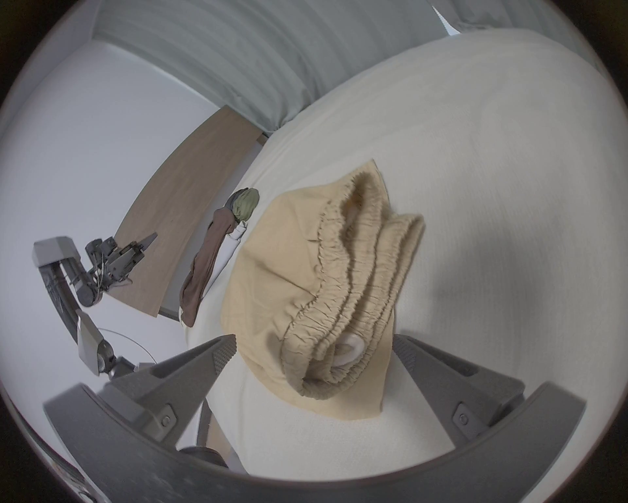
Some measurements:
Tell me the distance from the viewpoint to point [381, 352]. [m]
Looks like 0.103 m.

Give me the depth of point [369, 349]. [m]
About 0.106 m from the camera.

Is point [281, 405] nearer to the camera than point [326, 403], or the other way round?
The nearer one is point [326, 403].

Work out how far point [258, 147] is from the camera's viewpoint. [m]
Roughly 1.196 m from the viewpoint.

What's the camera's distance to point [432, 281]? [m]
Approximately 0.102 m.

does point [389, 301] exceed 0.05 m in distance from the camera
yes

